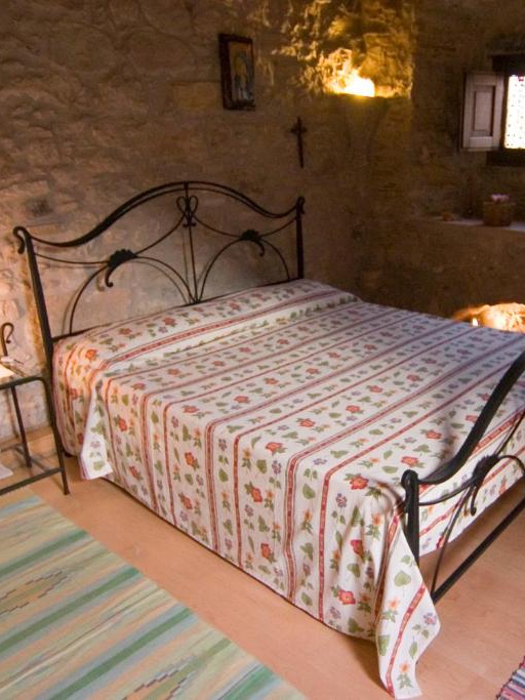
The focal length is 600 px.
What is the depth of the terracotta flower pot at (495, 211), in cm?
460.5
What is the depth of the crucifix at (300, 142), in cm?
428.5
